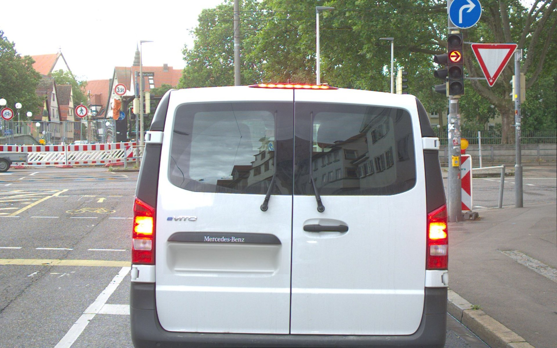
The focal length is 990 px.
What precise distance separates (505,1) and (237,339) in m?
44.7

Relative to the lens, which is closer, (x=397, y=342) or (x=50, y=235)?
(x=397, y=342)

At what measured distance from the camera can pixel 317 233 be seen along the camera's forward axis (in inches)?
215

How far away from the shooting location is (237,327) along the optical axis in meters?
5.46

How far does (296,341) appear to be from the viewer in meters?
5.47

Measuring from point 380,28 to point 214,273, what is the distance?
37.4 metres

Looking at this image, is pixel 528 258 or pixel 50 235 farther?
pixel 50 235

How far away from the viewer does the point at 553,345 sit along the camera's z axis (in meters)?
7.34

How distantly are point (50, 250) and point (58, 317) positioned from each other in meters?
4.71

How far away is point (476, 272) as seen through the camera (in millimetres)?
11239

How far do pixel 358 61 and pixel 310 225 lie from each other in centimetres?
4757

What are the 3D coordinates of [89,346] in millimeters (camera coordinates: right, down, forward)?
(-1435, 1339, 7626)

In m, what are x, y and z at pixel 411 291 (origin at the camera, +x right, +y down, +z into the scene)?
(0.75, 0.67, 5.51)

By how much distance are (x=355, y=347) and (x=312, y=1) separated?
42.2 m

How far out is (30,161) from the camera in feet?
134

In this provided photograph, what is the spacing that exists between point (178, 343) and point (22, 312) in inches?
154

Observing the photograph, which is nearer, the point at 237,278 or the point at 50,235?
the point at 237,278

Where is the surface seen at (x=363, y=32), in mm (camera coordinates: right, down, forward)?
(4319, -6765, 49182)

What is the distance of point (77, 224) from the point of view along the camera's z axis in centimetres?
1698

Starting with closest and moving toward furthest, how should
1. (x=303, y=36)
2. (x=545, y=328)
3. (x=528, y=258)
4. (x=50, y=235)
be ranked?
(x=545, y=328)
(x=528, y=258)
(x=50, y=235)
(x=303, y=36)

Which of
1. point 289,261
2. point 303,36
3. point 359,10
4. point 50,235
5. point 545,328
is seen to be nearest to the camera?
point 289,261

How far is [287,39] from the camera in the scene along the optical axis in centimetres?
4915

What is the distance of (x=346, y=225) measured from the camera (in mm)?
5461
